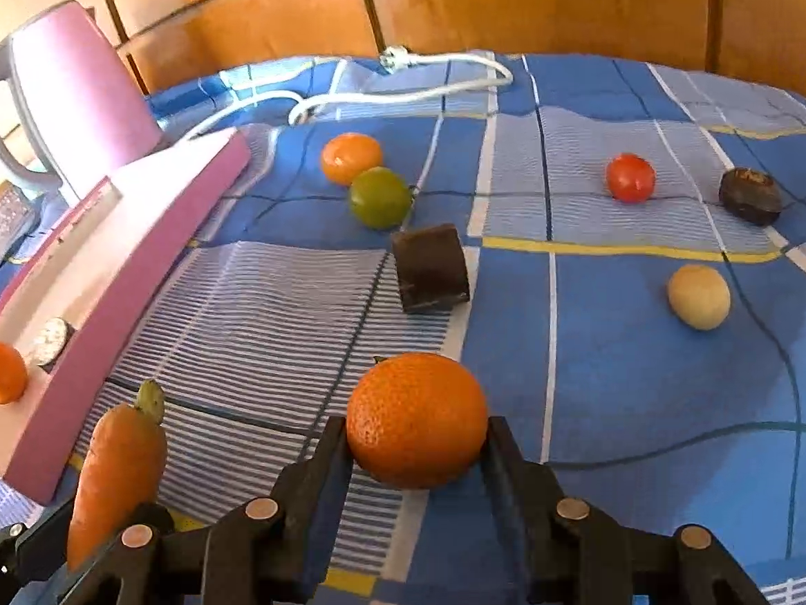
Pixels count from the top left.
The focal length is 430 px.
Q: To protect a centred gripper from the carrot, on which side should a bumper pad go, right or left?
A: Left.
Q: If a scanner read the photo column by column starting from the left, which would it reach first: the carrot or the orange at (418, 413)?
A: The carrot.
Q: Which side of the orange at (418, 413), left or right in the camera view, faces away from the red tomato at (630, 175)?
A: Left.
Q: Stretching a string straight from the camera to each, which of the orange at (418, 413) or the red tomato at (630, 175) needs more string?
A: The red tomato.
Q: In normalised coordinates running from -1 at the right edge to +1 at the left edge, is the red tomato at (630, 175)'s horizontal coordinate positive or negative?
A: Negative.
